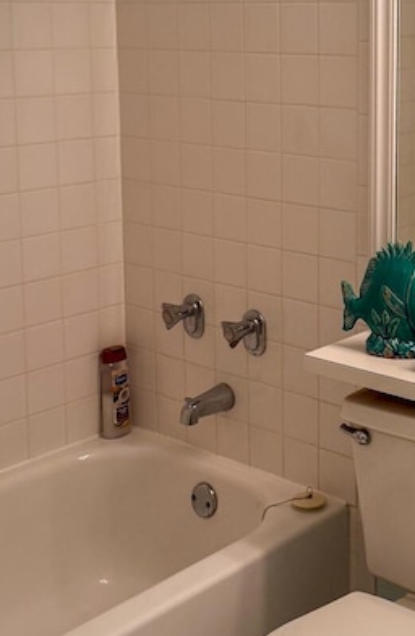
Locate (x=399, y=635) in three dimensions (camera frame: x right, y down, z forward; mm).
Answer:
(310, 514, 1909)

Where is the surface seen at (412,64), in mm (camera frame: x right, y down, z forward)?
(365, -449, 2167)

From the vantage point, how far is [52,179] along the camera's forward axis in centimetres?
269

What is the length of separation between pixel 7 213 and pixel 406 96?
0.91 m

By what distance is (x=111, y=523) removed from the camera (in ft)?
9.20

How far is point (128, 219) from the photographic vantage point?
281cm

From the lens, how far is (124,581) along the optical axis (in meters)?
2.76

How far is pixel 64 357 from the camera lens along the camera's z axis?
9.08ft

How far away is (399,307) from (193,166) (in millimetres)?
733

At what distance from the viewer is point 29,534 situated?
269 centimetres

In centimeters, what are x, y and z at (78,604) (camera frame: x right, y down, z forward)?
(-29, 64, 271)

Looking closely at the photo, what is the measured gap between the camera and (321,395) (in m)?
2.45

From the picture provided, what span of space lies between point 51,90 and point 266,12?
0.52m

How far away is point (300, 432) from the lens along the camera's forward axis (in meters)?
2.52

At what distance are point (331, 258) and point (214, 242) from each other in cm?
33

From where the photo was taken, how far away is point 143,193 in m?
2.76

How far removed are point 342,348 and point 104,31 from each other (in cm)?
101
